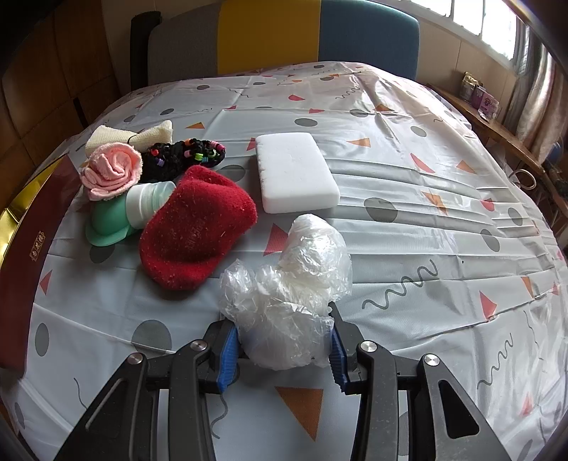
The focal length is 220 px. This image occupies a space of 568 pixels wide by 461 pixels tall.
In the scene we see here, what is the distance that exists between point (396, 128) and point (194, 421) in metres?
0.361

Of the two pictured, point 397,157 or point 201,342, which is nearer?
point 201,342

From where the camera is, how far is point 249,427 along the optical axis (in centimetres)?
8.4

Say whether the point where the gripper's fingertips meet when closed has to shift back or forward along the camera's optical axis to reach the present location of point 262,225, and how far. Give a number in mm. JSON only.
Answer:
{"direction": "forward", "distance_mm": 29}

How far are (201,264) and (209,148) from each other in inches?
4.48

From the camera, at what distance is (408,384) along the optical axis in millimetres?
62

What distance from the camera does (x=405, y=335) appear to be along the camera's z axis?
0.112 m

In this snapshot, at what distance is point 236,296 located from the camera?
0.291 ft

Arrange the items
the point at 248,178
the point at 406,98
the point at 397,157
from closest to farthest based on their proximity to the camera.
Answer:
the point at 248,178 → the point at 397,157 → the point at 406,98

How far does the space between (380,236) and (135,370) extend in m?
0.169

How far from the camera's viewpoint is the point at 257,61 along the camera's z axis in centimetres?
57.3

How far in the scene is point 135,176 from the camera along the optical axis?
13.7 cm

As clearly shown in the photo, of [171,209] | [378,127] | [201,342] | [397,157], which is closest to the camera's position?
[201,342]

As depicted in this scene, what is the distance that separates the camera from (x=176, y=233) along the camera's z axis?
0.406 ft

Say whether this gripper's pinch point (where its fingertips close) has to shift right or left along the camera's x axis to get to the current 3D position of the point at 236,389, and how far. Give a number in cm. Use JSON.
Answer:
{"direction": "left", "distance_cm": 2.5}

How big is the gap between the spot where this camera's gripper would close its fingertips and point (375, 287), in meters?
0.060

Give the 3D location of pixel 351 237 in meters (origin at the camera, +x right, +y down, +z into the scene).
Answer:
(0.051, -0.007, 0.153)

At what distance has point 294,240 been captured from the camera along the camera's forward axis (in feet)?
0.343

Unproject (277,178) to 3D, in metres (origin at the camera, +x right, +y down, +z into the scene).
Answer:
(-0.003, -0.052, 0.157)

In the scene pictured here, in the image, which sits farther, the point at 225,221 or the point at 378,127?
the point at 378,127

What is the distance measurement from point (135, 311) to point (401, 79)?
24.61 inches

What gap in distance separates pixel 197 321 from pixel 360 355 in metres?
0.092

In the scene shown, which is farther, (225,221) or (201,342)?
(225,221)

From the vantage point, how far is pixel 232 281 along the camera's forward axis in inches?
3.58

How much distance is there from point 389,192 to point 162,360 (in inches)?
8.25

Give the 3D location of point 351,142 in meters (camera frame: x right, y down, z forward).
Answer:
(0.081, -0.124, 0.228)

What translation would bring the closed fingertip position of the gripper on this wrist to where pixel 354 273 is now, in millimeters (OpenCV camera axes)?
(46, -19, 8)
